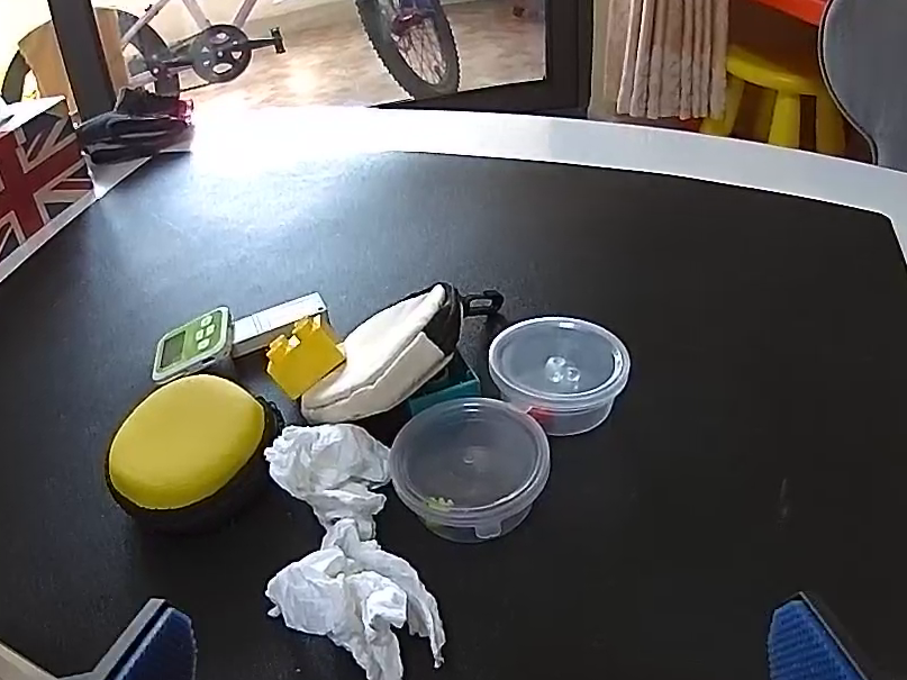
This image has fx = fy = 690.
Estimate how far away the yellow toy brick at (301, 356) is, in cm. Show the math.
Real size ≈ 3.4 cm
Opposite edges: (273, 379), (333, 333)
Size in the image = √((333 − 273)² + (379 − 333)²) = 76 px
Distance from the camera = focal length × real size ÷ size in the image = 690 × 3.4 ÷ 76 = 30.9 cm
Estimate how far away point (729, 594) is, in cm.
23.6
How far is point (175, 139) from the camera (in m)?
0.603
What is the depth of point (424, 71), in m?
1.631
